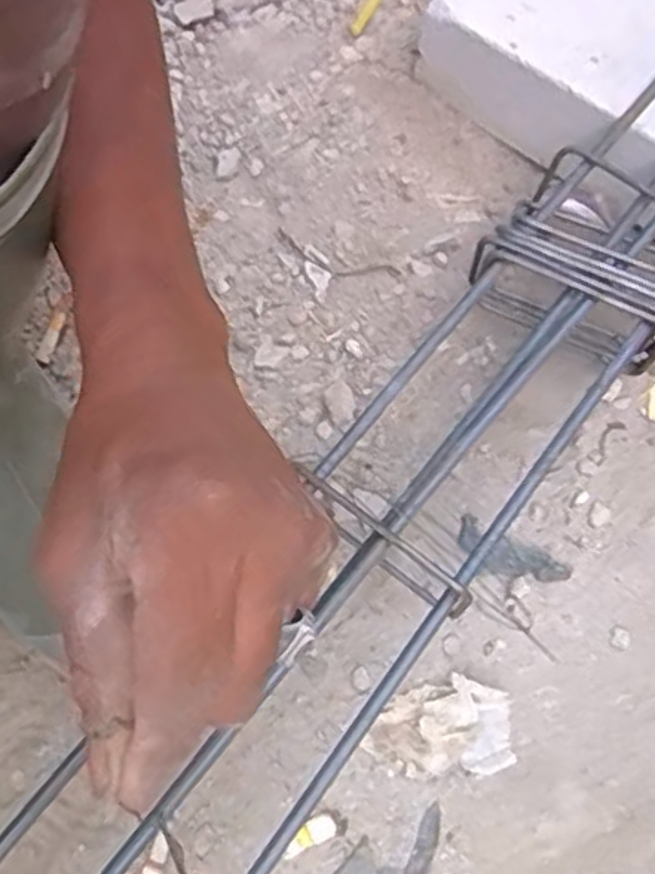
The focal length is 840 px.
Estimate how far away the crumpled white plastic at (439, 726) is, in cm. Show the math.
Edges: (361, 743), (512, 744)
Actual size ≈ 8.6 cm
Apparent size = sqrt((512 - 361)^2 + (744 - 743)^2) = 151 px
Distance from the camera = focal length * actual size / apparent size = 840 * 8.6 / 151 = 47.8 cm
